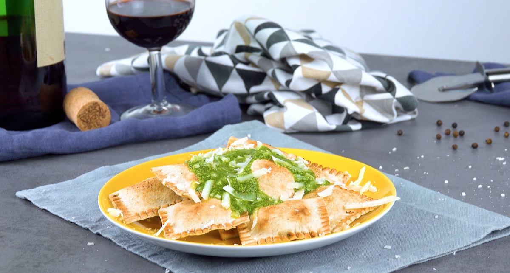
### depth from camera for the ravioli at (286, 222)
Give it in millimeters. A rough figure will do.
Roughly 562 millimeters from the viewpoint.

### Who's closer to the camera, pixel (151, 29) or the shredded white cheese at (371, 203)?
Going with the shredded white cheese at (371, 203).

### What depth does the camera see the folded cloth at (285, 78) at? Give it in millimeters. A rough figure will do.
About 925 millimeters from the camera.

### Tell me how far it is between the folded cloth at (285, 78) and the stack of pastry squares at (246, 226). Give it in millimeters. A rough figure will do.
Approximately 380 millimeters.

